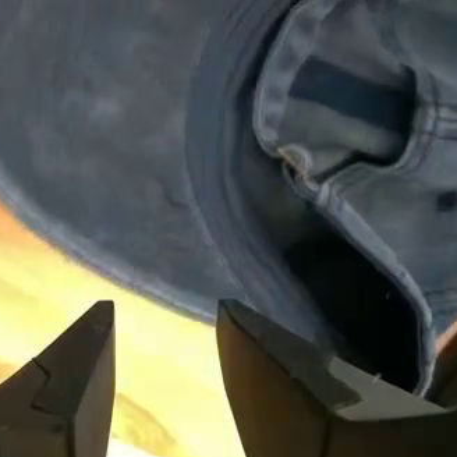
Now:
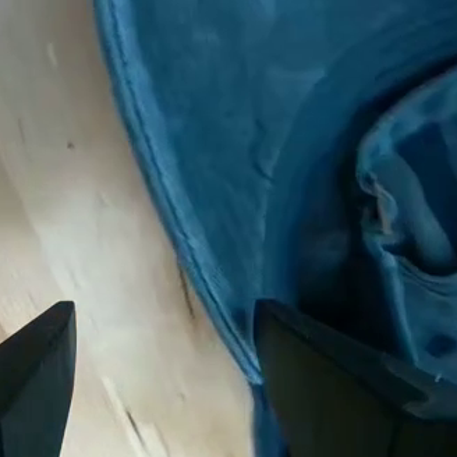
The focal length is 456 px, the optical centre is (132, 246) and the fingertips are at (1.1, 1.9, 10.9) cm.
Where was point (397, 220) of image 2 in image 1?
[318, 152]
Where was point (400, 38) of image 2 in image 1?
[227, 39]
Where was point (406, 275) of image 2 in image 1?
[369, 176]
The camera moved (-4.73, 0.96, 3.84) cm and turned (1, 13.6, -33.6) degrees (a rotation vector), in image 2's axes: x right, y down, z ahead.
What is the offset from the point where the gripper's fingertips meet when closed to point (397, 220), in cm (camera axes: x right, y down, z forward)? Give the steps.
Same point in image 1: (318, 152)
Lens distortion: small
Corrected for the turn = (318, 152) rotated by (-1, -13.6, 33.6) degrees = (223, 247)
Parallax in x = 223 - 397 = -174 px
Pixels from centre = 223 - 132 = 91 px
Depth = (focal length × move right - pixels from centre × move ahead) / parallax = (456 × (-4.73) - 91 × 3.84) / (-174) = (-2156.88 - 349.44) / (-174) = -2506.32 / (-174) = 14.4 cm
Right of the camera = (x - centre x) × depth / focal length = (397 - 132) × 14.4 / 456 = 8.4 cm
Down from the camera = (y - centre y) × depth / focal length = (220 - 246) × 14.4 / 456 = -0.8 cm
Offset = (right, down, depth) - fingertips = (8.4, -0.8, 14.4) - (1.1, 1.9, 10.9) = (7.3, -2.7, 3.5) cm
Is that point where the fingertips would close? no
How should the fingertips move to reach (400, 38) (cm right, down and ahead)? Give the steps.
Same point in image 1: (227, 39)
Lens distortion: small
Corrected for the turn = (227, 39) rotated by (-1, -13.6, 33.6) degrees = (214, 110)
Parallax in x = 214 - 400 = -186 px
Pixels from centre = 214 - 132 = 82 px
Depth = (focal length × move right - pixels from centre × move ahead) / parallax = (456 × (-4.73) - 82 × 3.84) / (-186) = (-2156.88 - 314.88) / (-186) = -2471.76 / (-186) = 13.3 cm
Right of the camera ≈ 7.9 cm
Down from the camera ≈ -6.2 cm
Offset = (right, down, depth) - fingertips = (7.9, -6.2, 13.3) - (1.1, 1.9, 10.9) = (6.8, -8.1, 2.4) cm
Is that point where the fingertips would close? no
